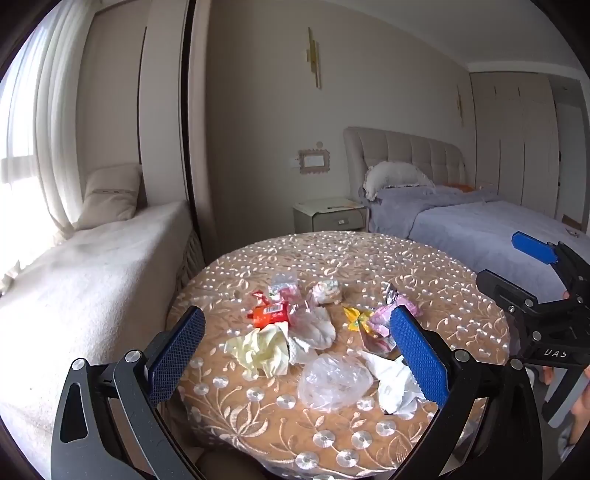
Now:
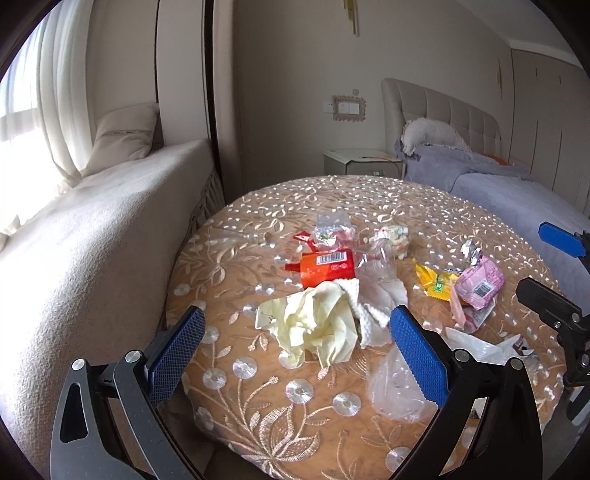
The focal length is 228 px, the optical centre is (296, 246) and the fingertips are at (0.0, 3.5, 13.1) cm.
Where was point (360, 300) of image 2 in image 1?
[291, 335]
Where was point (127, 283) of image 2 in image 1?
[139, 328]
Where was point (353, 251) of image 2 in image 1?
[289, 303]
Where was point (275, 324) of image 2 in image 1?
[235, 350]
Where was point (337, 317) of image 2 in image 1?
[275, 346]
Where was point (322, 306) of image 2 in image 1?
[265, 339]
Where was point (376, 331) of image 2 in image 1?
[301, 354]
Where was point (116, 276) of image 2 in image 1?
[133, 323]
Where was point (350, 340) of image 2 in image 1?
[284, 360]
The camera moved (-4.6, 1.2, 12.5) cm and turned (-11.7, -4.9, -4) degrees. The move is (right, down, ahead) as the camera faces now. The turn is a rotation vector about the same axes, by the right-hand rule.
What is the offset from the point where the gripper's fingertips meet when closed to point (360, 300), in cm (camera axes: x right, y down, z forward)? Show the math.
Same point in image 1: (291, 335)
Lens distortion: too large to triangulate
Depth: about 20.5 cm
Right of the camera: about 6.1 cm
Down from the camera: about 5.1 cm
From the fingertips = (right, down, depth) - fingertips = (6.1, 5.1, 20.5) - (0.0, 3.5, 13.1) = (6.1, 1.6, 7.4) cm
Between the fingers? no
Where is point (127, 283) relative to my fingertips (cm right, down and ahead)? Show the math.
Same point in image 1: (139, 328)
Lens distortion: too large to triangulate
Depth: about 19.0 cm
Right of the camera: about -17.9 cm
Down from the camera: about 3.8 cm
From the fingertips = (right, down, depth) - fingertips = (-17.9, 3.8, 19.0) - (0.0, 3.5, 13.1) = (-17.9, 0.3, 5.9) cm
Between the fingers? no
